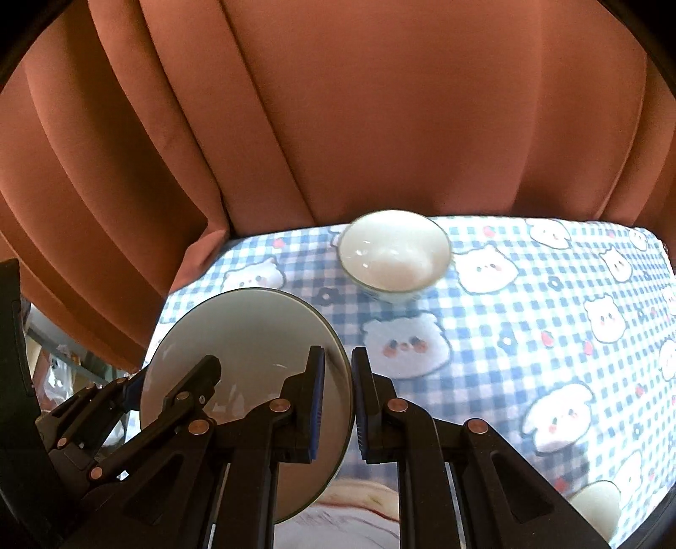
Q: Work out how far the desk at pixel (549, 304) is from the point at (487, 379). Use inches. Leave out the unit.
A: 6
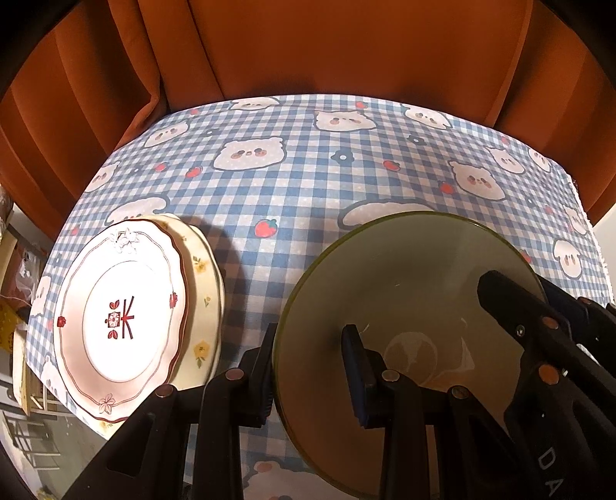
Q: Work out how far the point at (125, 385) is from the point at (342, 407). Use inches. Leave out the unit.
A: 7
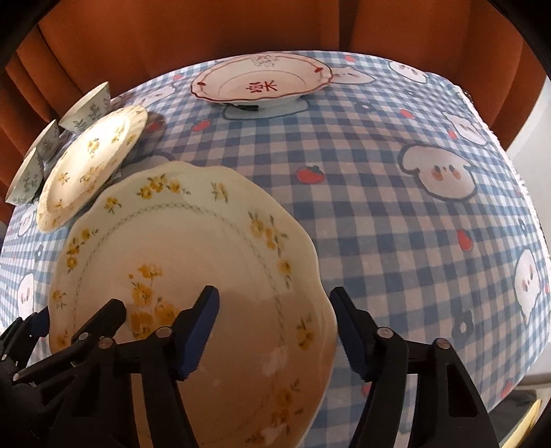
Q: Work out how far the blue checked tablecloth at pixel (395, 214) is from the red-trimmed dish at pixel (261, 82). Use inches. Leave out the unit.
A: 10
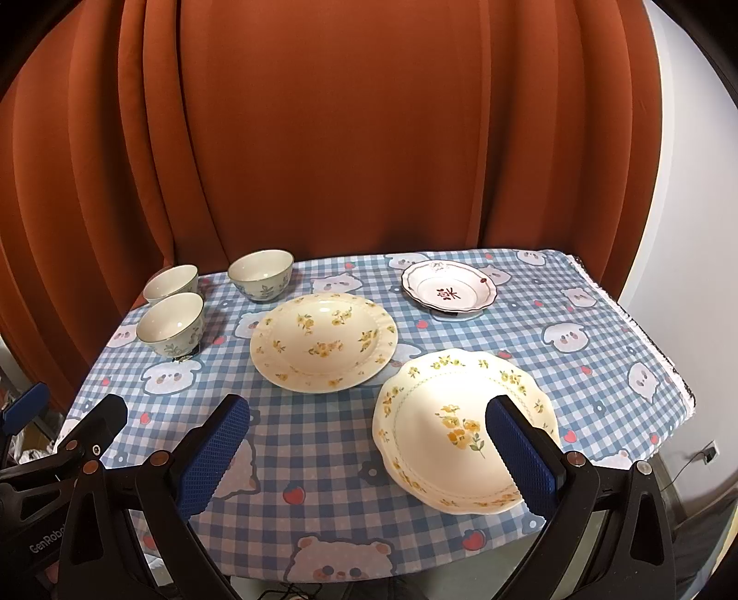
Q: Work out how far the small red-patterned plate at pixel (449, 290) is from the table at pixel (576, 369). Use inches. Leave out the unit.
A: 11
